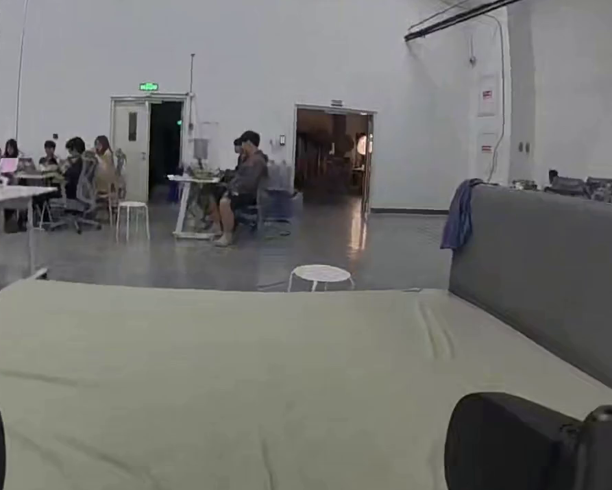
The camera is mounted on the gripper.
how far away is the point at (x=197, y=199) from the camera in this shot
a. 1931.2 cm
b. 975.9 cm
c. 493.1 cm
c
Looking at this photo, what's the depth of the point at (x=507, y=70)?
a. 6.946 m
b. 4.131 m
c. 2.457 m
a
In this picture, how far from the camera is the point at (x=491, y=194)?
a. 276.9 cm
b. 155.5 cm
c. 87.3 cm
b
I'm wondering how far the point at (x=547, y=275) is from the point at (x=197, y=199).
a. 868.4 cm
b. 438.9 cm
b
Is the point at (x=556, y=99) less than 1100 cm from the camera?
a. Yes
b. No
a
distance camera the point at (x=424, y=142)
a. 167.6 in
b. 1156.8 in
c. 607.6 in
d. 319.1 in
d
